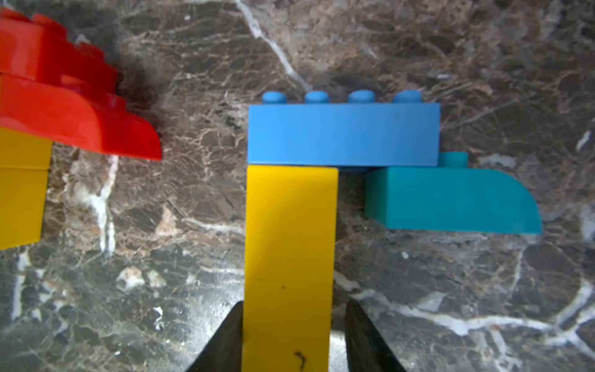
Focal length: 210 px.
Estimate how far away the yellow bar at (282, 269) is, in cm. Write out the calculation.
True span ≈ 3.1 cm
Opposite edges: (245, 268), (332, 271)
Span in pixels = √((332 − 245)² + (271 − 268)²) = 87 px
Depth = focal length × true span / span in pixels = 210 × 3.1 / 87 = 7.5 cm
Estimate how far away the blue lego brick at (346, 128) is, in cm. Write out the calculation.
True span ≈ 6.4 cm
Opposite edges: (248, 128), (439, 129)
Span in pixels = √((439 − 248)² + (129 − 128)²) = 191 px
Depth = focal length × true span / span in pixels = 210 × 6.4 / 191 = 7.0 cm
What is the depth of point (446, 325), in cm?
10.0
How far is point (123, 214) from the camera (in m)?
0.11
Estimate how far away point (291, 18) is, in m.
0.10
